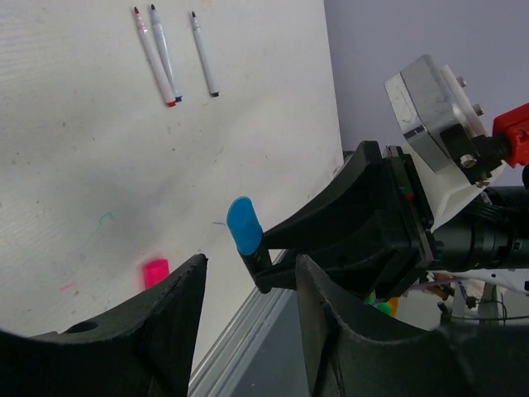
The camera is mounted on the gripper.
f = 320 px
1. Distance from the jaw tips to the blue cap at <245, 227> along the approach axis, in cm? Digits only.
4.2
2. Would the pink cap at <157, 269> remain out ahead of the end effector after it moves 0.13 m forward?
no
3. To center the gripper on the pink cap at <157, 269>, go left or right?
left
